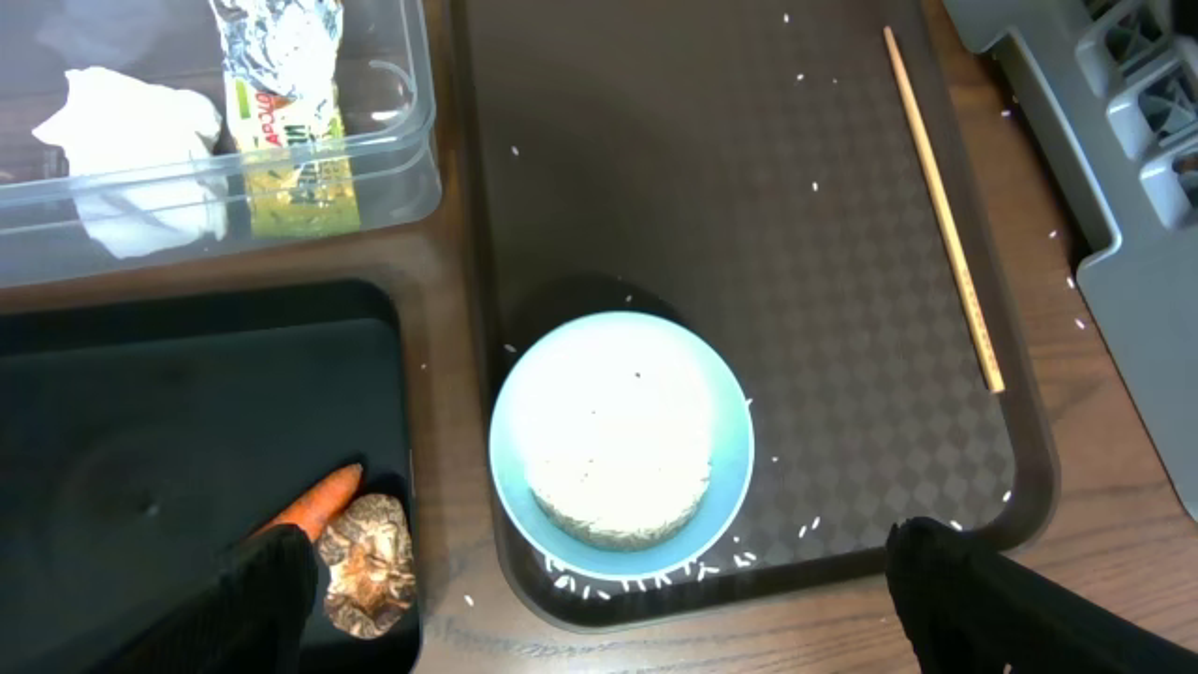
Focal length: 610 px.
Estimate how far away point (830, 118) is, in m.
0.374
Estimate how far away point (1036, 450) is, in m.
0.332
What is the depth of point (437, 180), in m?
0.327
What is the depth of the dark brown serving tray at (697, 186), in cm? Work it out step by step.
True size ≈ 30.6 cm
Opposite edges: (477, 319), (997, 269)
Size in pixels = √((997 − 477)² + (319 − 269)²) = 522 px
Depth = focal length × true size ÷ size in pixels = 610 × 30.6 ÷ 522 = 35.8 cm
